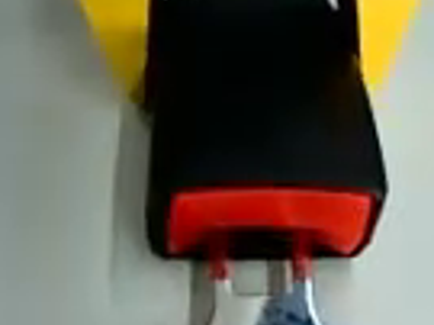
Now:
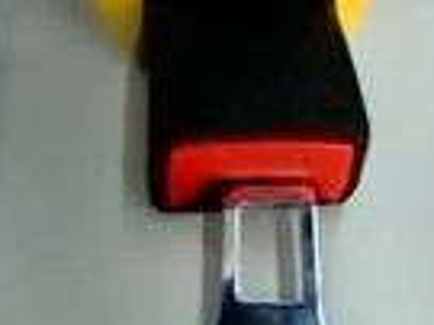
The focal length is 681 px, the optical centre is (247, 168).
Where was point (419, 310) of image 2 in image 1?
out of view
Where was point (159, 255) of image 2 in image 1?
out of view
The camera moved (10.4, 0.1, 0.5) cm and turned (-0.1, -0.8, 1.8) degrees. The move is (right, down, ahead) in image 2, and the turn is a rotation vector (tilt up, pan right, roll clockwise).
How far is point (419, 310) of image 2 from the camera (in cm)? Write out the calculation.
Match in image 1: out of view, so can't triangulate
Depth ≈ 15.7 cm
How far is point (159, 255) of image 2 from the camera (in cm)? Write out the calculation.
Match in image 1: out of view, so can't triangulate
Depth ≈ 16.1 cm
